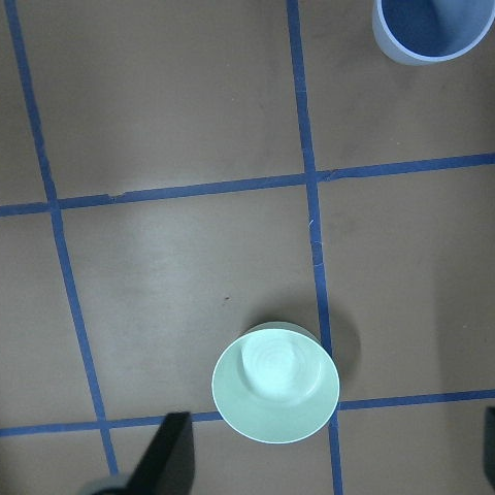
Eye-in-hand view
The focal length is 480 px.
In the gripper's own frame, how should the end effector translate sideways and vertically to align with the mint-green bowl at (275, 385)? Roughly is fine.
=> 1 inch left, 5 inches down
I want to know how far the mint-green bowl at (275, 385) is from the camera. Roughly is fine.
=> about 19 inches
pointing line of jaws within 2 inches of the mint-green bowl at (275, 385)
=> nope
